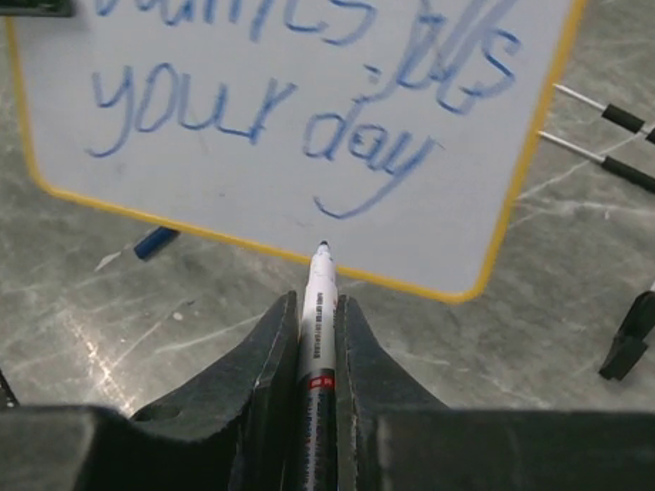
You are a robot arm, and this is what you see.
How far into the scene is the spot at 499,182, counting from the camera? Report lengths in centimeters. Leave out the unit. 29.1
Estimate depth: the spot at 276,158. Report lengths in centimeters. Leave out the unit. 31.5
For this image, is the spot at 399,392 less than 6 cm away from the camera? no
